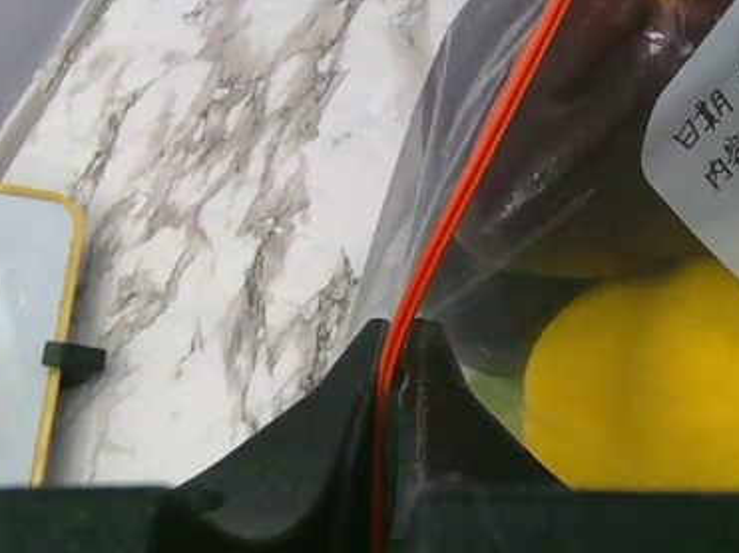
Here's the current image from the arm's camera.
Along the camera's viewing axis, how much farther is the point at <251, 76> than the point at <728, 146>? 0.39 metres.
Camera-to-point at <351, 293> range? 0.45 metres.
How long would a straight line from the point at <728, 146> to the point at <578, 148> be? 0.03 metres.
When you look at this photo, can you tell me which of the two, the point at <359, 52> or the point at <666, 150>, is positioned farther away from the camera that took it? The point at <359, 52>.
